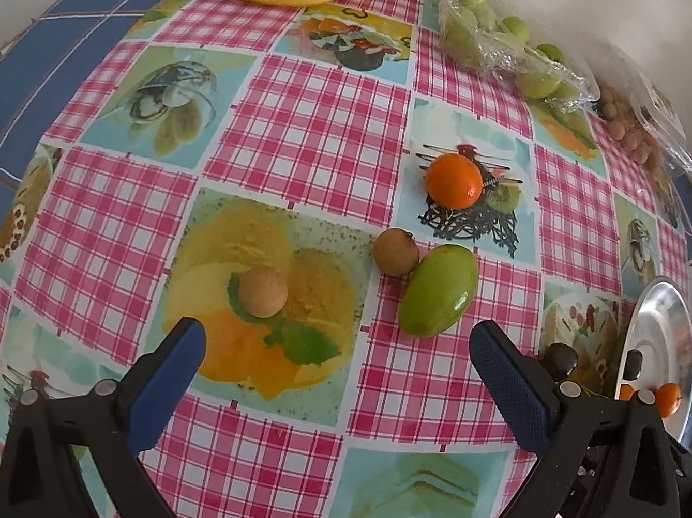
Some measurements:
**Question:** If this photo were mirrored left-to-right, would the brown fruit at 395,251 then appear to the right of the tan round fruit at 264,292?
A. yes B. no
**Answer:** B

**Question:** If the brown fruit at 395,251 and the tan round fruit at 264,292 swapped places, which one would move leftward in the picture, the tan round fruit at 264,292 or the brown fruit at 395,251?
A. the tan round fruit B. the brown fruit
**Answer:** B

